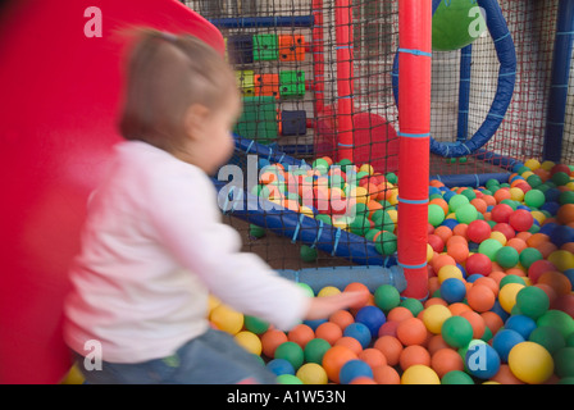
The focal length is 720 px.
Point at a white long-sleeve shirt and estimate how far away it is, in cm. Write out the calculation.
Position in the image: (162, 262)
Edge pixels: (87, 223), (290, 326)
Size in the image = sqrt((290 - 87)^2 + (326 - 223)^2) = 228 px
True size: about 28.1 cm
Distance from the camera = focal length * true size / size in the image = 720 * 28.1 / 228 = 88.7 cm
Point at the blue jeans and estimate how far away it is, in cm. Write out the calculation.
Position in the image: (186, 365)
Edge pixels: (83, 373), (273, 373)
Size in the image = 273 - 83 = 190 px
True size: about 24.2 cm
Distance from the camera = focal length * true size / size in the image = 720 * 24.2 / 190 = 91.7 cm
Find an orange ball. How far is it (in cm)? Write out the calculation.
Position in the image: (336, 360)
Edge pixels: (327, 376), (346, 347)
Size in the image = sqrt((346 - 327)^2 + (376 - 347)^2) = 35 px
True size: about 5.5 cm
Distance from the camera = focal length * true size / size in the image = 720 * 5.5 / 35 = 113.1 cm
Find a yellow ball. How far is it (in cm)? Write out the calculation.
Position in the image: (531, 363)
Edge pixels: (510, 350), (550, 376)
Size in the image = sqrt((550 - 510)^2 + (376 - 350)^2) = 48 px
True size: about 7.3 cm
Distance from the camera = focal length * true size / size in the image = 720 * 7.3 / 48 = 109.5 cm
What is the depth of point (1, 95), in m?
1.00
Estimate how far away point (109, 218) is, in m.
0.90
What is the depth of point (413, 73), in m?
1.29
